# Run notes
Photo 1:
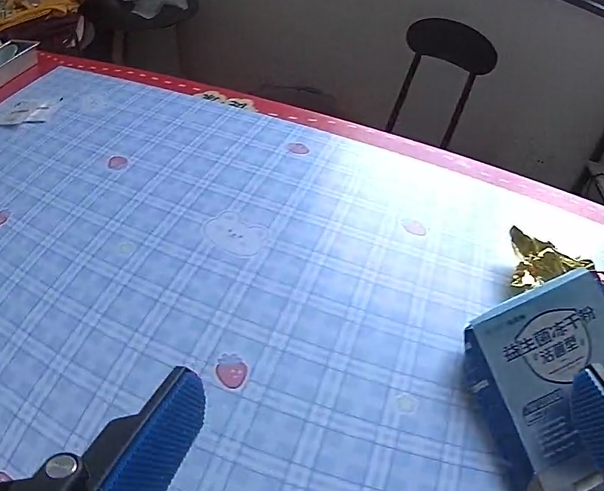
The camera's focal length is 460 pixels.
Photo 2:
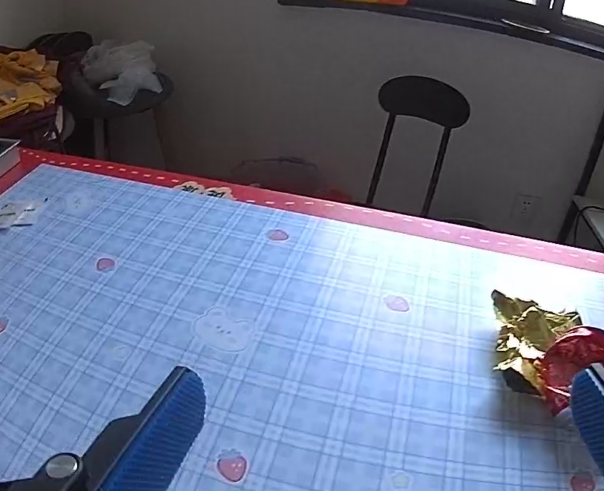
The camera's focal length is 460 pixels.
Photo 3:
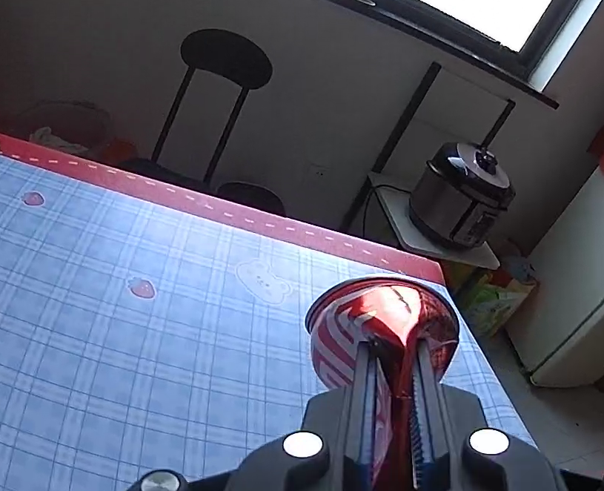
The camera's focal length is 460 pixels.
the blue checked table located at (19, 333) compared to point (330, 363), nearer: point (330, 363)
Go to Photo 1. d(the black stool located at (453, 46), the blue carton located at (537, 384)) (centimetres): 98.1
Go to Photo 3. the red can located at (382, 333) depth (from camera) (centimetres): 11.3
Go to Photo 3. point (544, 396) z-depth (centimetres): 161.6
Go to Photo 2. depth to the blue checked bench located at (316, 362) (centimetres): 42.6
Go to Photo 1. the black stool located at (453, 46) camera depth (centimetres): 103.8
